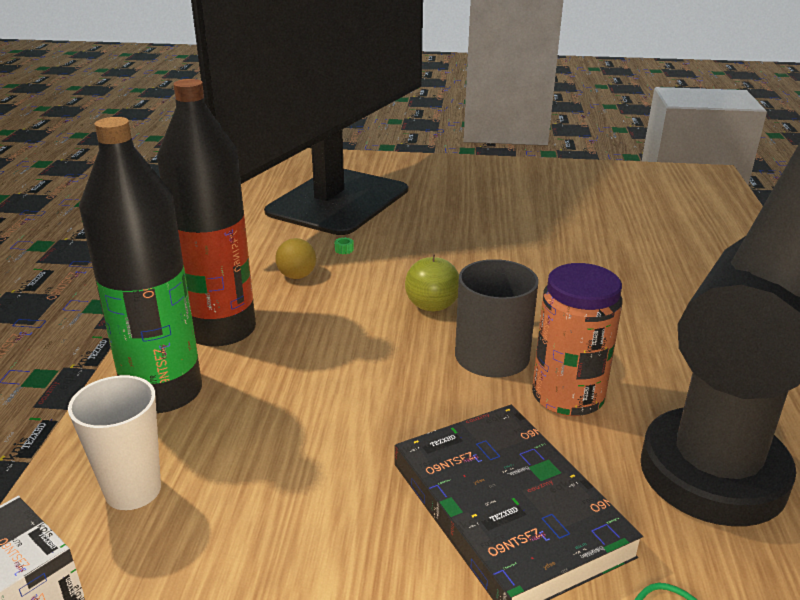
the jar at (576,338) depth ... 31.4 in.
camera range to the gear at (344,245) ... 45.8 in.
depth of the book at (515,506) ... 27.8 in.
